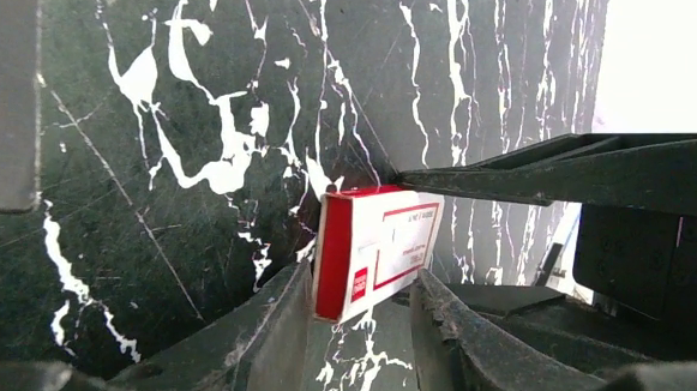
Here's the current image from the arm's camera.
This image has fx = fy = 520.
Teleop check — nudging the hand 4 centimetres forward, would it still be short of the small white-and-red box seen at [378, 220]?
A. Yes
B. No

B

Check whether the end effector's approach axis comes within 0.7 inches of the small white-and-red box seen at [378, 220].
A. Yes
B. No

A

